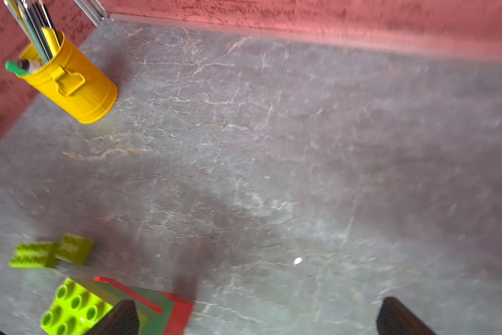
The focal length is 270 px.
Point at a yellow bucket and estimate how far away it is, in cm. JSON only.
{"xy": [68, 78], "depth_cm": 41.9}
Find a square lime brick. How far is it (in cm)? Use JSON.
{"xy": [74, 250], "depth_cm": 34.8}
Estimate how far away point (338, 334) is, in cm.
24.0
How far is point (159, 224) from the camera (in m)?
0.349
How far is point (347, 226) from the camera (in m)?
0.277
